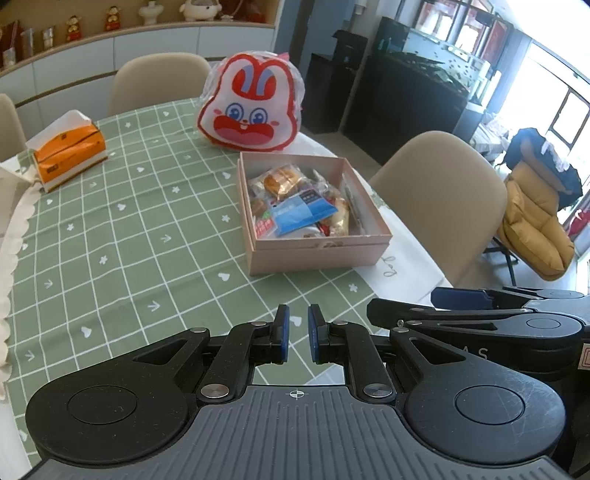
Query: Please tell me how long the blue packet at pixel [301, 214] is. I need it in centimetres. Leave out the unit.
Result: 8.5
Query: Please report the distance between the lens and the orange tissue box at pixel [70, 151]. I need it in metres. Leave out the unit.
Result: 0.372
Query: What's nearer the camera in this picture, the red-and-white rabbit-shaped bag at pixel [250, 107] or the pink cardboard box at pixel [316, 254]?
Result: pink cardboard box
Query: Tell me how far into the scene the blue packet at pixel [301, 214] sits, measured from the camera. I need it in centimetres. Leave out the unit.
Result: 38.0
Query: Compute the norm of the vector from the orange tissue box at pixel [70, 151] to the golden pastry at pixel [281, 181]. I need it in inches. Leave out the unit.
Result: 16.5
